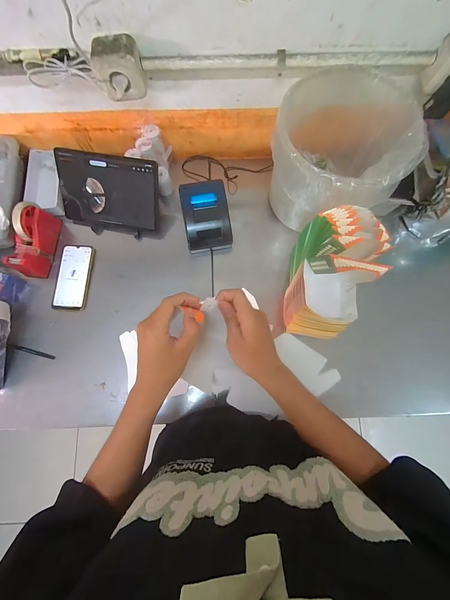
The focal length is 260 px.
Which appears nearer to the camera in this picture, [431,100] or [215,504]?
[215,504]

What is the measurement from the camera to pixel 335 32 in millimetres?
450

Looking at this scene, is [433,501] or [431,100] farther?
[431,100]

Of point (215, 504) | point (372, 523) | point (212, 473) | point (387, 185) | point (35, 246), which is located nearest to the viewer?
point (372, 523)

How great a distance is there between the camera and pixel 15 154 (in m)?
0.63

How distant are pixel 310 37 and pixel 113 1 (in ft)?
1.09

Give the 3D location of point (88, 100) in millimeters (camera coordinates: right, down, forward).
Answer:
(-290, -425, 547)

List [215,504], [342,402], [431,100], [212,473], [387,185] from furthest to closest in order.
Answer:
[342,402]
[431,100]
[387,185]
[212,473]
[215,504]

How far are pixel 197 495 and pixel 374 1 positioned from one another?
776 mm

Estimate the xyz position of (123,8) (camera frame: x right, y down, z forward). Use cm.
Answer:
(-16.5, -47.4, 41.8)

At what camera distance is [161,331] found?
1.090 ft

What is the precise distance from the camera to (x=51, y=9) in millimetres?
411

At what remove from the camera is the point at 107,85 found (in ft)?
1.55

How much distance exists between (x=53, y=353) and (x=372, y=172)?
2.715 ft

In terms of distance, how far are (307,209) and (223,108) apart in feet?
0.99

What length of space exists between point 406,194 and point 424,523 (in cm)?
63.4

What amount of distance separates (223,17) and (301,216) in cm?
38.0

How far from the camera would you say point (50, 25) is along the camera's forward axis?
1.414ft

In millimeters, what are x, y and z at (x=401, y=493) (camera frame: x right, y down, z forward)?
(211, 232, 307)

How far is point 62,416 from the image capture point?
618 mm

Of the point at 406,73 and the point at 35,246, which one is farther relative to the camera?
the point at 35,246

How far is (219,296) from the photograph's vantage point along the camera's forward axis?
1.235ft

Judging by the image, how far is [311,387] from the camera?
0.45 metres
